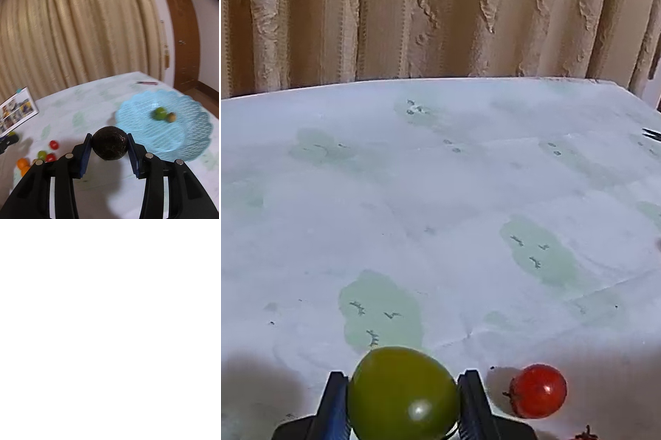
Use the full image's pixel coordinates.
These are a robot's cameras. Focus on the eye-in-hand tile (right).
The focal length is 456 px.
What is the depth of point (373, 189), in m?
0.335
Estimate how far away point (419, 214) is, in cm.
31.9
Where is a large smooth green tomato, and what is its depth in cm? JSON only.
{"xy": [403, 402], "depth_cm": 10.9}
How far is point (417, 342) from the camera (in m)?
0.240
